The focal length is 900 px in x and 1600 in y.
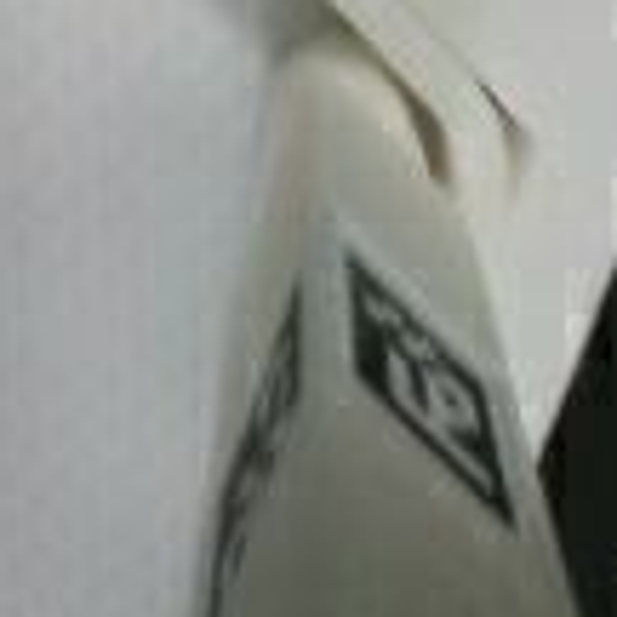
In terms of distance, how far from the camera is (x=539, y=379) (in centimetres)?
17.1

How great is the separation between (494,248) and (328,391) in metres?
0.08

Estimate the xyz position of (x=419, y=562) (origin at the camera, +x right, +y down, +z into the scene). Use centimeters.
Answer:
(1.0, 1.3, 8.0)

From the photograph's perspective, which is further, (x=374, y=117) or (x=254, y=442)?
(x=374, y=117)

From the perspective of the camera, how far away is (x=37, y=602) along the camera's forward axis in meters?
0.21

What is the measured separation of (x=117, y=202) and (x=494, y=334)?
91mm

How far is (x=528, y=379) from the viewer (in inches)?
6.74

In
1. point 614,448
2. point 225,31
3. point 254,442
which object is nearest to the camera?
point 254,442

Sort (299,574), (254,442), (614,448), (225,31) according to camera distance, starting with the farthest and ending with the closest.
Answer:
(614,448) > (225,31) > (254,442) > (299,574)

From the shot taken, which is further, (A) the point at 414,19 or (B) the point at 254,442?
(A) the point at 414,19

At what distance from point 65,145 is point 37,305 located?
21mm

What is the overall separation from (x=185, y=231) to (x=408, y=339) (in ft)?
0.30

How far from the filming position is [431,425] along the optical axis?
0.323 ft

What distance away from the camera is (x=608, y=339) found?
0.659 ft

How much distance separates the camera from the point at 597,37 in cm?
16.0

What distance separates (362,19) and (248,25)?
34 mm

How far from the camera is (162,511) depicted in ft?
0.67

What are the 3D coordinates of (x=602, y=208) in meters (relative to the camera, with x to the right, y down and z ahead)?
(0.055, -0.010, 0.165)

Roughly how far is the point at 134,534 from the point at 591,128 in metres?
0.11

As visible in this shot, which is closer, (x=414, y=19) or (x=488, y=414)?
(x=488, y=414)

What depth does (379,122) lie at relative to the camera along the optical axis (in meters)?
0.15

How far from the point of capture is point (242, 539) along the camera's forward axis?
9.8cm

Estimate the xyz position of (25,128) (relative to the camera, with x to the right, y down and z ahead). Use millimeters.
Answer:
(-58, -21, 186)
